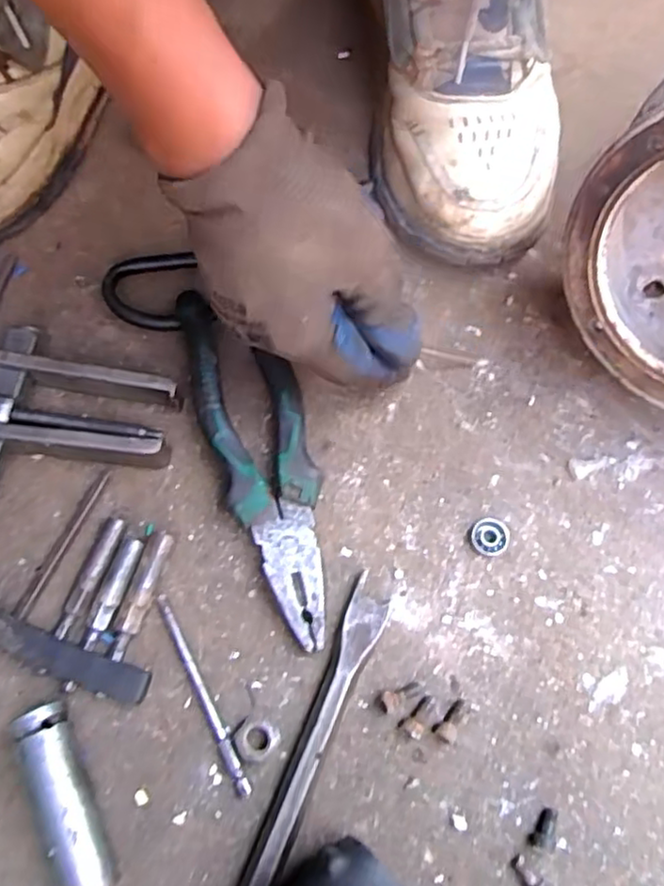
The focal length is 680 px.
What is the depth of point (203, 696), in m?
0.318
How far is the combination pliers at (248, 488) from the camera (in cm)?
34.8
